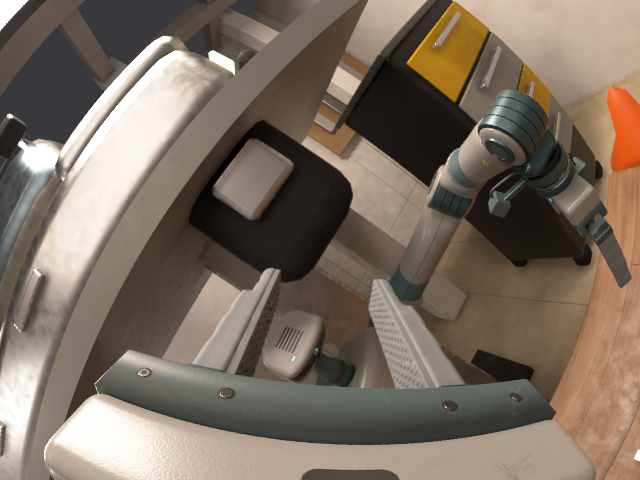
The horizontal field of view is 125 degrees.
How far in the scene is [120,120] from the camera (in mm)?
787

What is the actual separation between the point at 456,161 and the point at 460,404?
1.500 feet

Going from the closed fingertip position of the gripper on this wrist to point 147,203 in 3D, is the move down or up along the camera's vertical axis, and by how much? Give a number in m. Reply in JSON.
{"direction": "up", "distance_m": 0.110}

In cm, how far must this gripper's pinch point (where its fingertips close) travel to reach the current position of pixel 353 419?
14.5

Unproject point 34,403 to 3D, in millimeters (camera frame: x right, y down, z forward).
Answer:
(-1125, 644, 619)

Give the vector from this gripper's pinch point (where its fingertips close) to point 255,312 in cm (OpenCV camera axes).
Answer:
(-3.5, -0.1, -7.2)

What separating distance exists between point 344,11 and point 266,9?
393.0 centimetres

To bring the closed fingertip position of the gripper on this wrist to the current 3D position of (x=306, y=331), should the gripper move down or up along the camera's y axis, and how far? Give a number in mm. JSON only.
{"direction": "down", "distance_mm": 151}

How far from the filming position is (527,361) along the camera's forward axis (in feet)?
4.617

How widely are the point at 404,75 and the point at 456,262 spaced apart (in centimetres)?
225.4

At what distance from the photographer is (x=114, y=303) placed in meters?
0.501

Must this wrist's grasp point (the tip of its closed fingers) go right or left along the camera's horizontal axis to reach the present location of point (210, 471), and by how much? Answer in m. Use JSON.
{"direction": "left", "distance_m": 0.024}

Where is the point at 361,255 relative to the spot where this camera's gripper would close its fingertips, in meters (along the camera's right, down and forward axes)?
(0.309, 0.081, 1.982)

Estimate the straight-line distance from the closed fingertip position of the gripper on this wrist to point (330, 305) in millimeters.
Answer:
1019

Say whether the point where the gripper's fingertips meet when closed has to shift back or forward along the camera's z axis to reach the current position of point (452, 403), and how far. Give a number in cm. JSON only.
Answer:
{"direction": "back", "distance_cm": 14.0}

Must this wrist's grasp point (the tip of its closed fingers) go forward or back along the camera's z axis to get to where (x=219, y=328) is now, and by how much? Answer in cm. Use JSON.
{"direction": "back", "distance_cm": 9.2}

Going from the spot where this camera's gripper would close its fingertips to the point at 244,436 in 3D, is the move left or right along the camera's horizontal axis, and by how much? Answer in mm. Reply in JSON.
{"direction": "left", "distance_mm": 20}

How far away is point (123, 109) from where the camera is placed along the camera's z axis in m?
0.796

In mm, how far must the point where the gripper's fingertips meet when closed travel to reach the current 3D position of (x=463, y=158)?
329

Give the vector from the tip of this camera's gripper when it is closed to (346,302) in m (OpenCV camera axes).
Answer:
(0.108, 0.228, 1.005)
